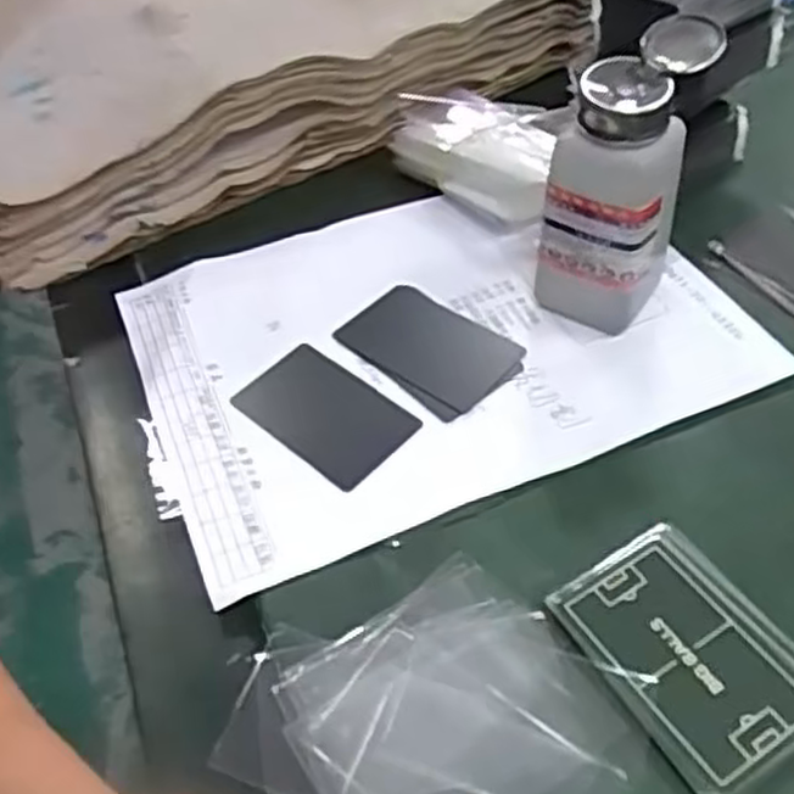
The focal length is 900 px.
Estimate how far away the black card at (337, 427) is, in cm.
43.7
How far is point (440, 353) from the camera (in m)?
0.457
